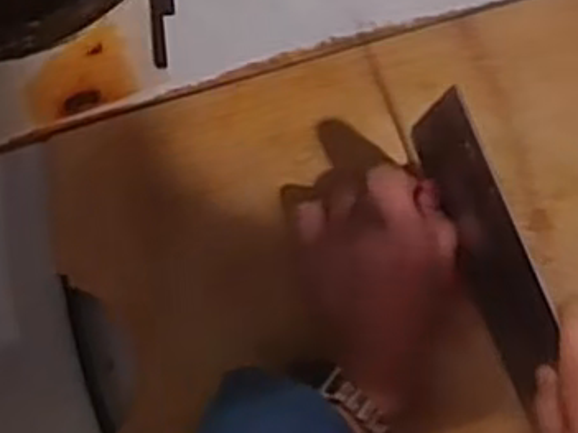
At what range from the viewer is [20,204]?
62.7 cm

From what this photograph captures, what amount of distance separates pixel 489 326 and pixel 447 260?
0.046 metres

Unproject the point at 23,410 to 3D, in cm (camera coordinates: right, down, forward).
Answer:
(-15.8, 11.6, 59.5)

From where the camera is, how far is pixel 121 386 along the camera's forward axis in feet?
1.979

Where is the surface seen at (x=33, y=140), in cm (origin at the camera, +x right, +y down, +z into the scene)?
(-15.6, -4.6, 61.2)

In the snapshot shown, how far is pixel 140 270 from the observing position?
60.1cm

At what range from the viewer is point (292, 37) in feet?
2.030

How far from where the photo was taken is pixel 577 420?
1.522 feet

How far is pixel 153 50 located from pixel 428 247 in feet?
0.681

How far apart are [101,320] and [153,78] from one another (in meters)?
0.151

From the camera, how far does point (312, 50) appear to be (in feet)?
2.039

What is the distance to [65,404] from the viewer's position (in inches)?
24.12

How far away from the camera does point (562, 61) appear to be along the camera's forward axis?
2.034 ft

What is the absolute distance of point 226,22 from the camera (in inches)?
24.20

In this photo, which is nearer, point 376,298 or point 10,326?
point 376,298

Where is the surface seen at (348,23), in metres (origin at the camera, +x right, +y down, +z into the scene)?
(0.037, -0.120, 0.623)

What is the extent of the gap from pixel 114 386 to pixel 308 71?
226 mm

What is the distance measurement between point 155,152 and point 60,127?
60mm

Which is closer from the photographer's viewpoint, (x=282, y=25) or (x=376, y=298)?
(x=376, y=298)
